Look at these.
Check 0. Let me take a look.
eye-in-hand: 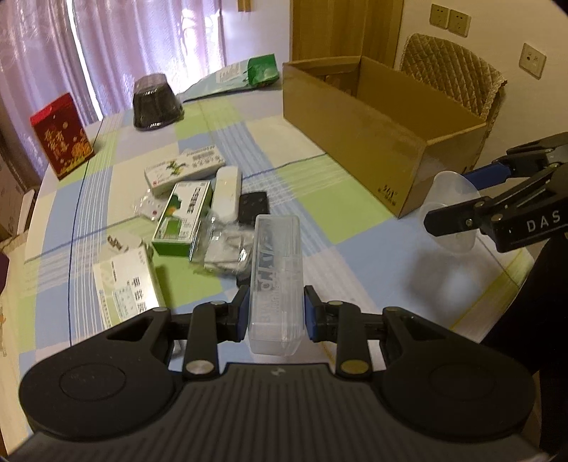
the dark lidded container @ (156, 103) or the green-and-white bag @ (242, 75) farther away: The green-and-white bag.
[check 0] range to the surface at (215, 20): 110.3 centimetres.
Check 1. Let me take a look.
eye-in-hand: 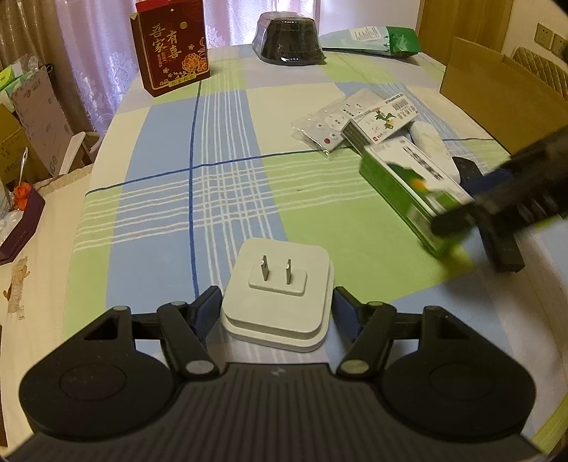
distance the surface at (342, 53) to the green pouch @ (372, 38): 9.8 centimetres.
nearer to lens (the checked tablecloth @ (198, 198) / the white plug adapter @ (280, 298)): The white plug adapter.
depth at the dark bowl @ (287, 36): 39.1 centimetres.
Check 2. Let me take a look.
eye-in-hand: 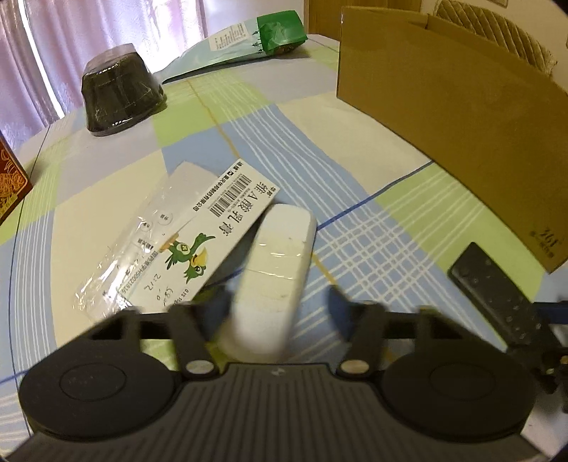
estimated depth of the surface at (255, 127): 27.6 centimetres.
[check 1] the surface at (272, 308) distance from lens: 13.2 centimetres.
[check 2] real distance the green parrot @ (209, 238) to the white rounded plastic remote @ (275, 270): 4.5 centimetres.
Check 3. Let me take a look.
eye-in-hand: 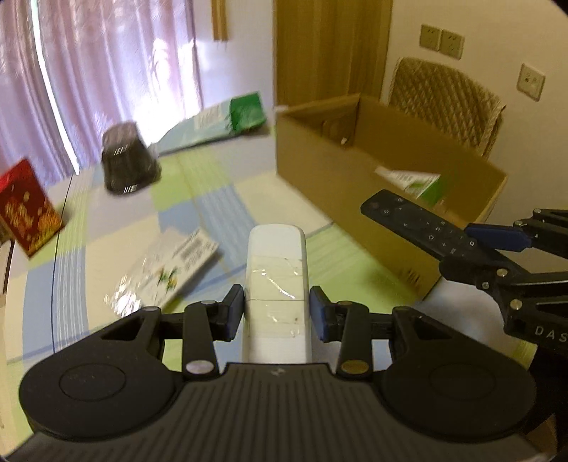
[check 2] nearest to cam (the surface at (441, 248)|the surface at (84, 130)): The surface at (441, 248).
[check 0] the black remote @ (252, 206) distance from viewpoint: 35.5 centimetres.
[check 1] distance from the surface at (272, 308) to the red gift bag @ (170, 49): 39.2 centimetres.
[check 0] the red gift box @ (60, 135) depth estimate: 38.0 centimetres.
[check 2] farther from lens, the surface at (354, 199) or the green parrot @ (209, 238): The surface at (354, 199).
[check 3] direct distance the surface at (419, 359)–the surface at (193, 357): 6.2 centimetres.
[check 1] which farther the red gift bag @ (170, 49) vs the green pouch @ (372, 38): The green pouch.
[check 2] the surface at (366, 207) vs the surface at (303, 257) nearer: The surface at (303, 257).
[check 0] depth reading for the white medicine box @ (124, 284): 24.3 centimetres.
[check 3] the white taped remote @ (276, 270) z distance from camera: 15.7 centimetres.
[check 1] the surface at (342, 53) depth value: 49.1 centimetres.
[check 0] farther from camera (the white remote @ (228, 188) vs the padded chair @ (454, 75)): The padded chair.
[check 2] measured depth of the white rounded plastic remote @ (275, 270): 16.1 centimetres.
